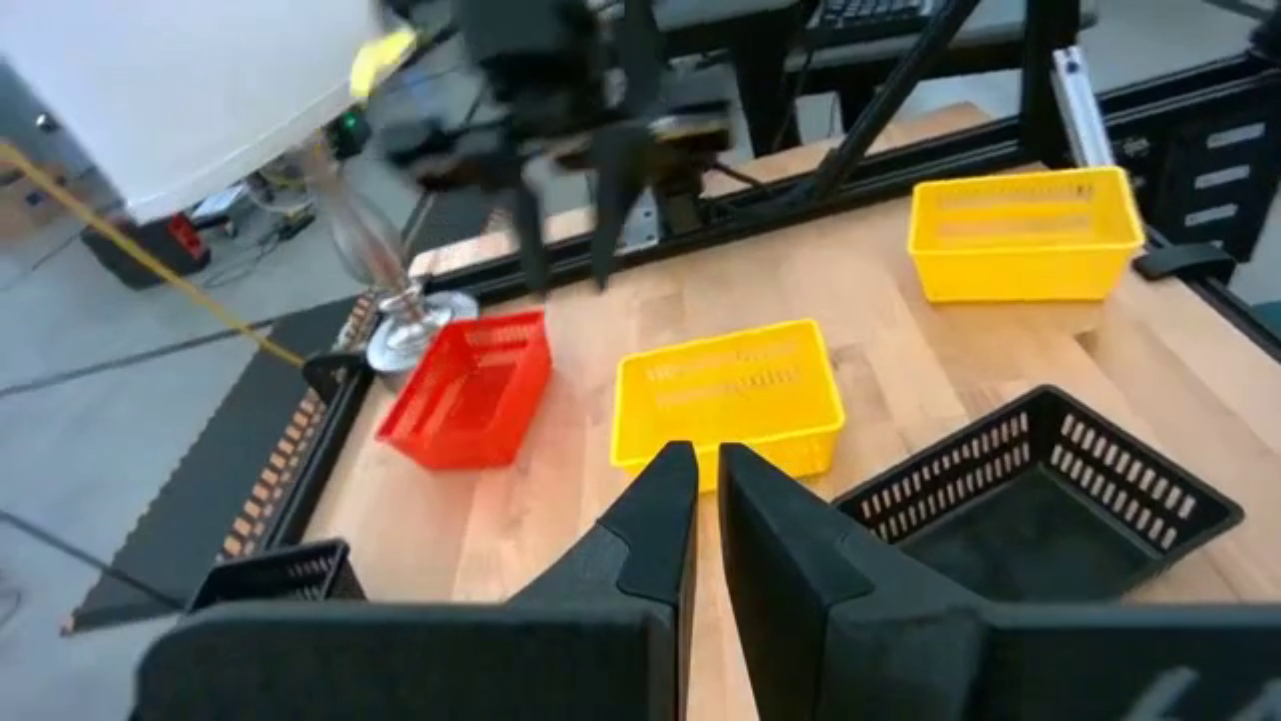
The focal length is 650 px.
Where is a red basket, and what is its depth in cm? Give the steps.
Pixel: (501, 351)
Edges: (432, 468), (523, 313)
Apparent size = √((523 − 432)² + (468 − 313)²) = 180 px
Real size ≈ 16.2 cm
Depth = focal length × real size ÷ apparent size = 650 × 16.2 ÷ 180 = 58.5 cm
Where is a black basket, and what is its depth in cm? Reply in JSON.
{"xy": [1037, 507], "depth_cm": 37.9}
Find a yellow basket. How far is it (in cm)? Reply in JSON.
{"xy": [997, 259], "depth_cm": 48.6}
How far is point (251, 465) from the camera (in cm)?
213.3
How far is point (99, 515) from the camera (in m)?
2.181
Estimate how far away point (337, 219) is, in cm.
58.0
